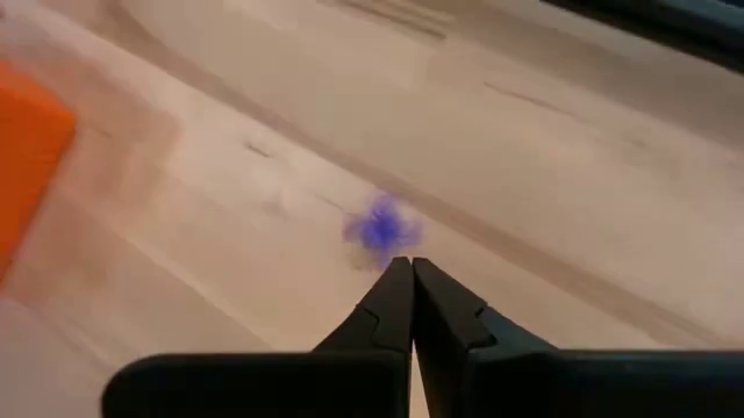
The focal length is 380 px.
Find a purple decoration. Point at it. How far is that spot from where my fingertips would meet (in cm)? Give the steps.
Where the fingertips would meet: pixel (415, 272), depth ≈ 10.9 cm
Purple decoration: pixel (381, 230), depth ≈ 16.1 cm
Forward = object depth - fingertip depth = 16.1 - 10.9 = 5.2 cm
Right of the fingertips ≈ -0.9 cm
Down from the fingertips ≈ -0.9 cm
Straight-line distance = √(forward² + right² + down²) = √(5.2² + (-0.9)² + (-0.9)²) = 5.4 cm
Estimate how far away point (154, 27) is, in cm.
19.3
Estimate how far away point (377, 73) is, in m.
0.163
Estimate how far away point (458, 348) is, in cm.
6.1
